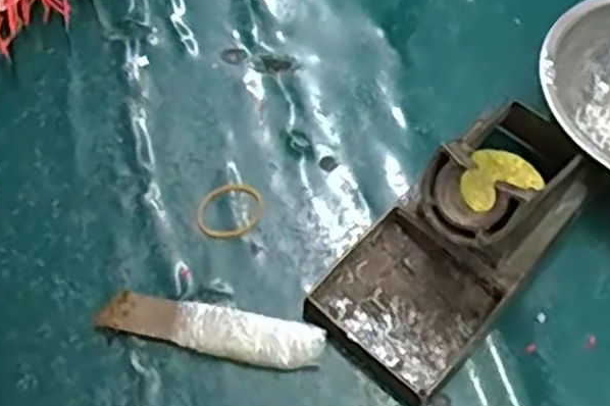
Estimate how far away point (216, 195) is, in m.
0.391
